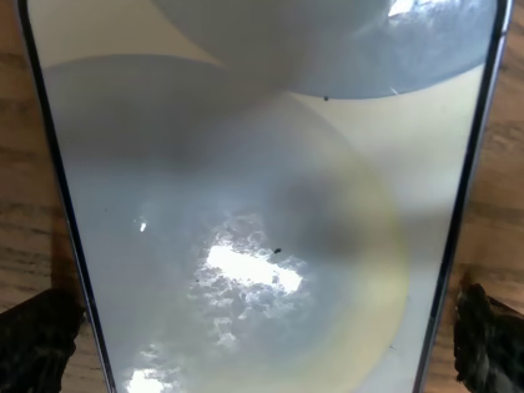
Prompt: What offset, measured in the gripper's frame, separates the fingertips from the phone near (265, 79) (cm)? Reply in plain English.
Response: Looks like 0.0 centimetres to the left, 5.5 centimetres up and 0.1 centimetres back.

